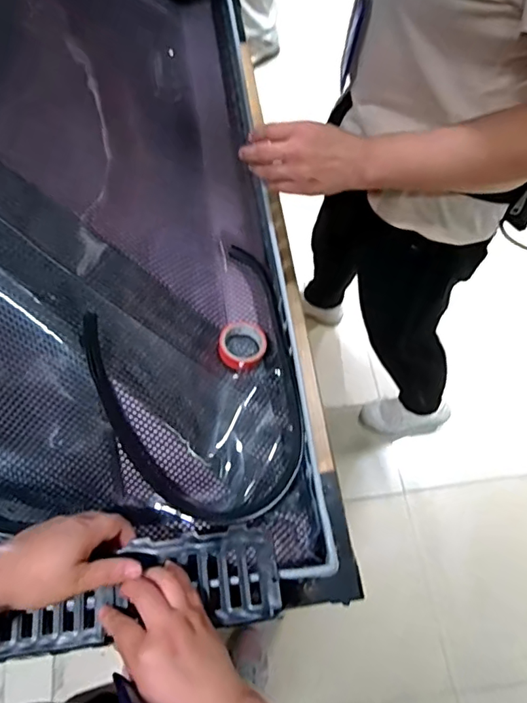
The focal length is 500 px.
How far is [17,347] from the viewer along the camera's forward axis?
47.1 cm

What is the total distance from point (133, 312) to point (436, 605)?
117.4 centimetres

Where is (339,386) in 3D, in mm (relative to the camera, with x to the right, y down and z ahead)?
(244, 111, 1614)

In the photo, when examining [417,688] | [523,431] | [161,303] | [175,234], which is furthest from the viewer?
[523,431]

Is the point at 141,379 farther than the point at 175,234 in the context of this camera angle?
No

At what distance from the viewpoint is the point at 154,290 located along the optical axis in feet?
1.852

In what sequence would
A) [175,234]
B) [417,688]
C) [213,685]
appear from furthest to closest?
[417,688], [175,234], [213,685]

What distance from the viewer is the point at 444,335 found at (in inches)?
72.48

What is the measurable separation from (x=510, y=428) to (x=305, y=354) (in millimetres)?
1318

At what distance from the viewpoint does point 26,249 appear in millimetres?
478

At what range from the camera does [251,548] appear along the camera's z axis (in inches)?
17.41

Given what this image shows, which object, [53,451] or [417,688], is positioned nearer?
[53,451]

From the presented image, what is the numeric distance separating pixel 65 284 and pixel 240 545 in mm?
303

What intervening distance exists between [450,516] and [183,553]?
1.174 m

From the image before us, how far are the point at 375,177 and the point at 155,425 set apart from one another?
0.356 meters

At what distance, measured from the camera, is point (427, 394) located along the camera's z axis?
1280 millimetres

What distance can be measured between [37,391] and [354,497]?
3.563 ft

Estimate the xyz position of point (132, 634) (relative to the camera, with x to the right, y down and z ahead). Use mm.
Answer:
(-99, 212, 371)

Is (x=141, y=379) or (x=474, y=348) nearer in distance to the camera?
(x=141, y=379)

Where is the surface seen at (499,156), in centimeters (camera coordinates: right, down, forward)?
(23.4, -19.5, 50.1)

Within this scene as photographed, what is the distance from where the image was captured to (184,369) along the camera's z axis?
1.795ft

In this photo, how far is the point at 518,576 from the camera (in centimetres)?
130.2

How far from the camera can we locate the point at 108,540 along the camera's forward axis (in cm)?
42.6
